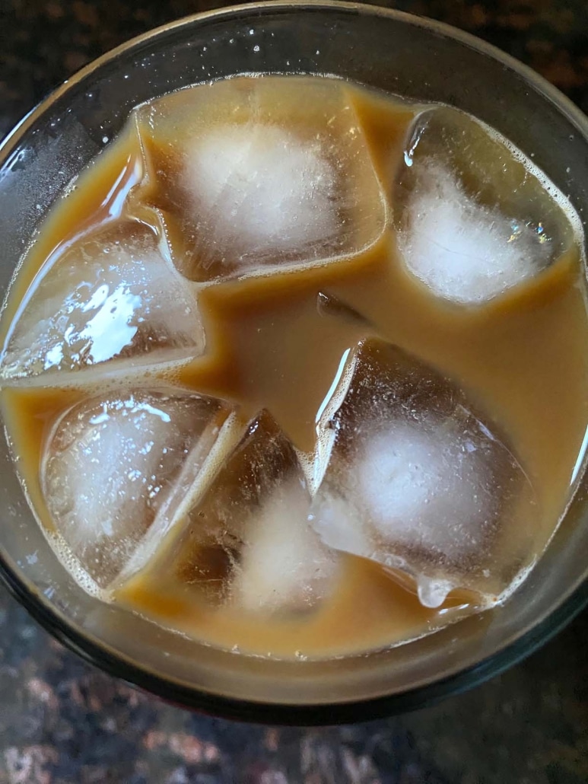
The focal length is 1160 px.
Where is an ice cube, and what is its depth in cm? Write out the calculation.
Pixel: (424, 481)
Edges: (353, 359), (499, 597)
Size in the image = sqrt((499 - 353)^2 + (597 - 359)^2) = 279 px
Real size: about 3.6 cm
Depth = focal length * real size / size in the image = 1160 * 3.6 / 279 = 15.0 cm
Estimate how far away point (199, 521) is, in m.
0.149
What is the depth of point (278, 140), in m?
0.155
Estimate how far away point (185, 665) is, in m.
0.147
